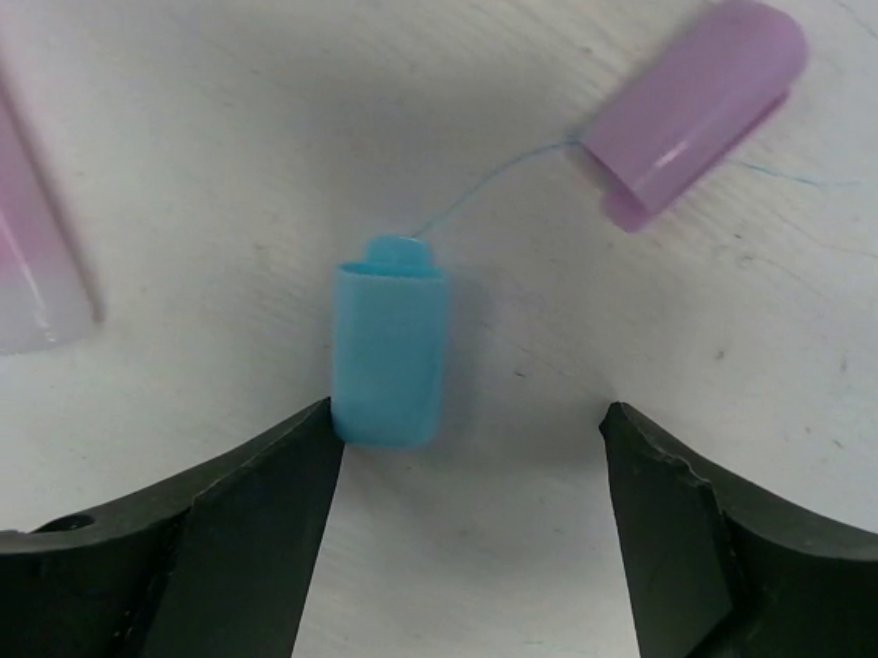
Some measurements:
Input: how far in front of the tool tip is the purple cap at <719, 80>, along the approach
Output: about 2.2 cm
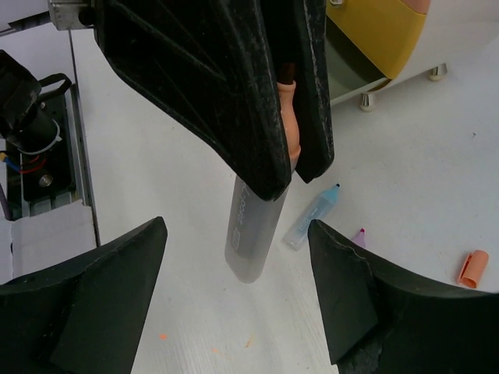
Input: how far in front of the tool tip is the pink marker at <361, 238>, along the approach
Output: about 10.8 cm
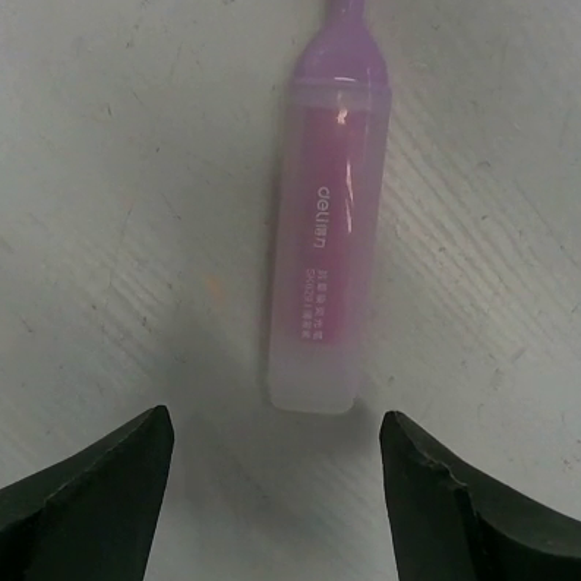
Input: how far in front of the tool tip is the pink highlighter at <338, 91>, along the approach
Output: about 4.4 cm
